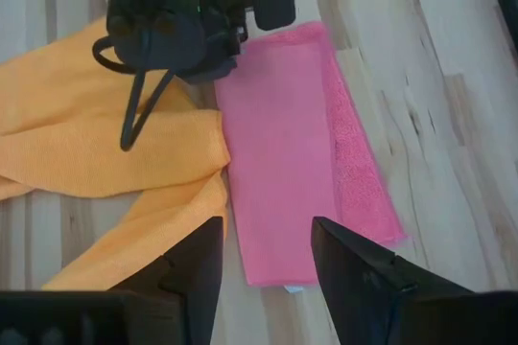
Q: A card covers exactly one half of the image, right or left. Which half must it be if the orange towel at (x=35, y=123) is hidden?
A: left
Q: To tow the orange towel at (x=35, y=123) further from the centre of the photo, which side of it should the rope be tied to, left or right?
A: left
